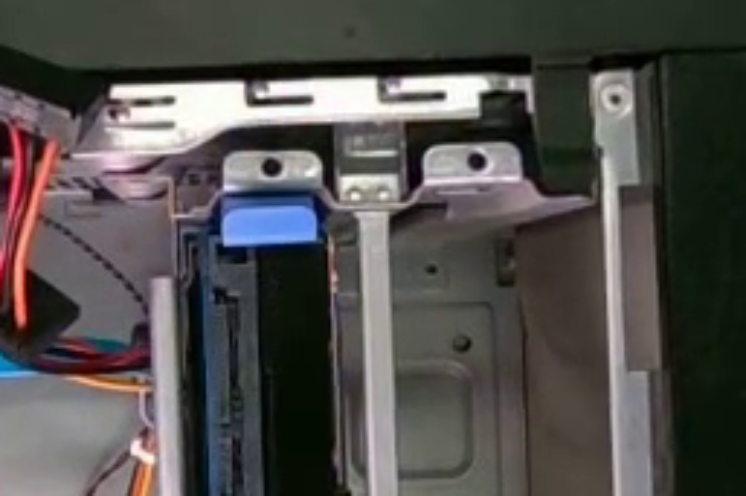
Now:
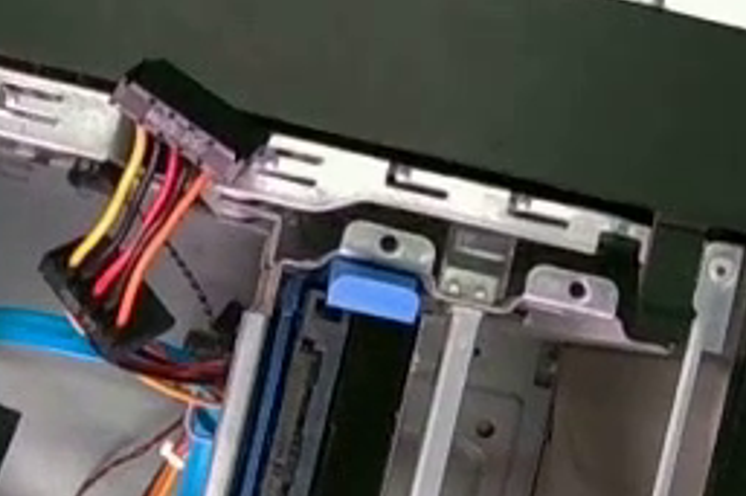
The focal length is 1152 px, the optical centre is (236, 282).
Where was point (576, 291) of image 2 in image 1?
[476, 162]
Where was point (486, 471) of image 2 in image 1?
[475, 386]
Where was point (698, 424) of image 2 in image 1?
[634, 262]
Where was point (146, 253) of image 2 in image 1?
[21, 243]
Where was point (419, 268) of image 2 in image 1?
[309, 183]
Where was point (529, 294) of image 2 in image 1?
[430, 179]
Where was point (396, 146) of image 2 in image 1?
[243, 62]
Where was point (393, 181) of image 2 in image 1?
[253, 100]
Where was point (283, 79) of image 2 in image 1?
[109, 26]
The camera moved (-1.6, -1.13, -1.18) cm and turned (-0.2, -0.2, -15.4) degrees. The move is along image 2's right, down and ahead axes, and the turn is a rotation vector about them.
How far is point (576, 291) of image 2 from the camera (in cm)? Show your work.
In image 1: (476, 162)
Lens distortion: small
Without the rotation = (476, 162) rotated by (0.2, 0.2, 15.4) degrees = (504, 227)
Disparity in x = 504 - 576 = -72 px
Pixels from centre = 504 - 236 = 268 px
Depth = (focal length · move right - pixels from centre · move ahead) / disparity = (1152 · (-1.6) - 268 · (-1.18)) / (-72) = (-1843.2 - (-316.24)) / (-72) = -1526.96 / (-72) = 21.2 cm
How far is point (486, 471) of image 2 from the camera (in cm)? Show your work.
In image 1: (475, 386)
Lens distortion: small
Without the rotation = (475, 386) rotated by (0.2, 0.2, 15.4) degrees = (443, 442)
Disparity in x = 443 - 486 = -43 px
Pixels from centre = 443 - 236 = 207 px
Depth = (focal length · move right - pixels from centre · move ahead) / disparity = (1152 · (-1.6) - 207 · (-1.18)) / (-43) = (-1843.2 - (-244.26)) / (-43) = -1598.94 / (-43) = 37.2 cm
